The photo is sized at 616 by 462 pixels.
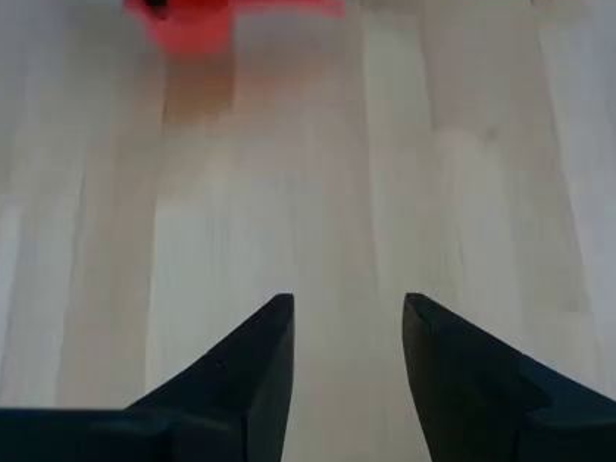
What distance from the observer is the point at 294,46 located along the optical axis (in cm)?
34.7

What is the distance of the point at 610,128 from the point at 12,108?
1.396 ft

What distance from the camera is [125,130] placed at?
316mm

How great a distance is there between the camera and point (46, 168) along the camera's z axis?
30.3 cm

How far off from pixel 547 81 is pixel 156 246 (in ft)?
1.017

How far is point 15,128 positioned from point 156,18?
0.118m

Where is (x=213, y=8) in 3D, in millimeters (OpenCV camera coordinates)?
(-63, -148, 314)

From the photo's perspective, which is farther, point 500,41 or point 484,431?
point 500,41

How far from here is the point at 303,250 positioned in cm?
30.4

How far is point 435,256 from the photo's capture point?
0.312 meters

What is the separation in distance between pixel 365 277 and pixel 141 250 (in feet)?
0.462

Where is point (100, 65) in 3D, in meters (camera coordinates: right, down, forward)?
(-0.145, -0.115, 0.327)

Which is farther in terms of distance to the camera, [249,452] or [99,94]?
[99,94]

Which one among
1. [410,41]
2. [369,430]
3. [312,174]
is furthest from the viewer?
[410,41]

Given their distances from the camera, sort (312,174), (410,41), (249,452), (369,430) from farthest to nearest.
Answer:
(410,41) > (312,174) > (369,430) > (249,452)

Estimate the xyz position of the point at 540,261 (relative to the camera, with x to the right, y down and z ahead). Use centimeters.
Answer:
(15.5, 2.0, 31.8)

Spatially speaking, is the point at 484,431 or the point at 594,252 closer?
the point at 484,431

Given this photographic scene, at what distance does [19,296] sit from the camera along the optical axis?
0.915 ft

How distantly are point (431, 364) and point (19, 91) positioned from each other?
33.7cm

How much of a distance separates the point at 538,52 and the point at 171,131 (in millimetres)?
285

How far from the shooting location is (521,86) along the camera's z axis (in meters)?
0.357

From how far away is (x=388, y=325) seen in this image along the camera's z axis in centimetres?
29.6

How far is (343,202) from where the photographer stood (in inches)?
12.45
